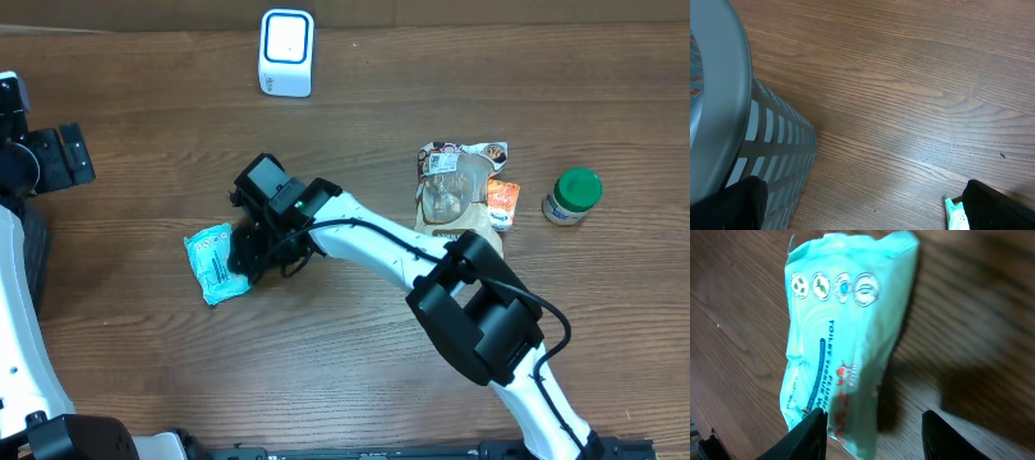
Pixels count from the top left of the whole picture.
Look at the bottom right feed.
forward reach from the gripper tips to the packet located at (844, 339): 1.6cm
in-plane offset from the gripper axis to the packet located at (844, 339): left by 1.6cm, then up by 3.3cm
